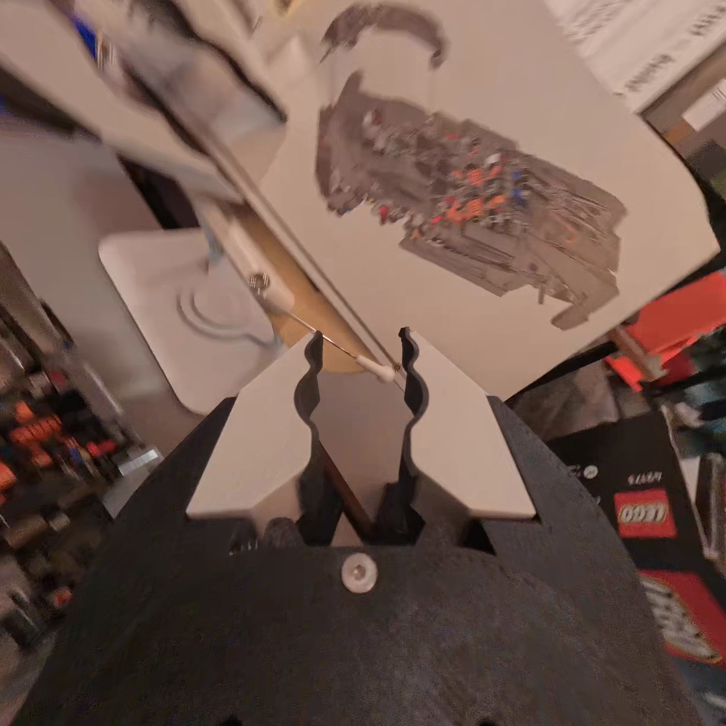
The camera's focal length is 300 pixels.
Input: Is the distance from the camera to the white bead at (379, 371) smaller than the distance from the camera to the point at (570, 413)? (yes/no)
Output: Yes.
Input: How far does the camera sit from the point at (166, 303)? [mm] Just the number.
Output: 320
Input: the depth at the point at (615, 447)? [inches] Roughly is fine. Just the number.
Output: 6
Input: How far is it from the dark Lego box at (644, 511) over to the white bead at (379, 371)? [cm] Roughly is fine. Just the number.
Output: 14
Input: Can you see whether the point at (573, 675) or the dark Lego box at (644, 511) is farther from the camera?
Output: dark Lego box at (644, 511)
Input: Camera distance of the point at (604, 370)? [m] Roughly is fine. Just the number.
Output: 2.65
